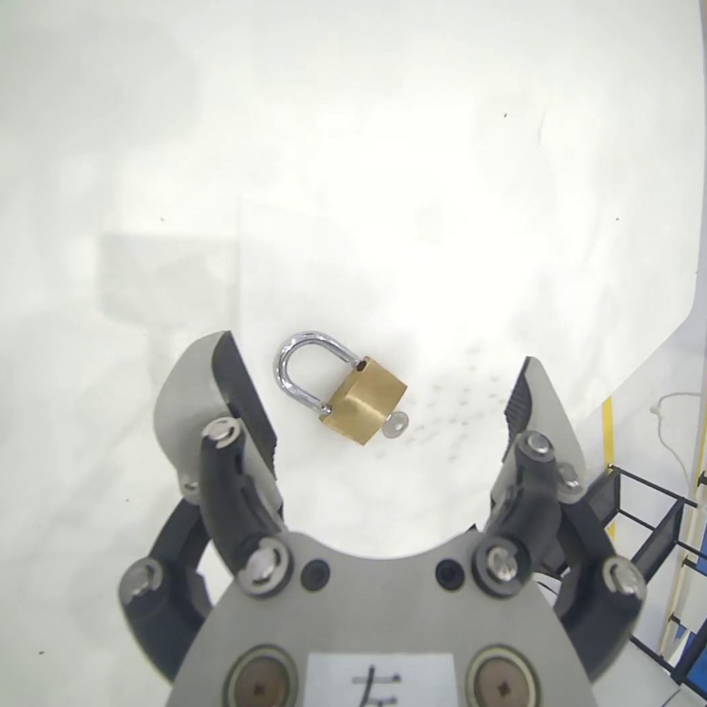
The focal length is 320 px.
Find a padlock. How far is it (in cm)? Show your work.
Position in the image: (363, 404)
Edge pixels: (321, 421), (363, 358)
Span in the image = sqrt((363 - 321)**2 + (421 - 358)**2) = 76 px
Physical span ~ 4.2 cm
Distance from the camera = focal length * physical span / span in the image = 320 * 4.2 / 76 = 17.7 cm
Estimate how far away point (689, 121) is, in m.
0.337
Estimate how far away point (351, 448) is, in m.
0.205
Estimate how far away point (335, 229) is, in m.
0.168
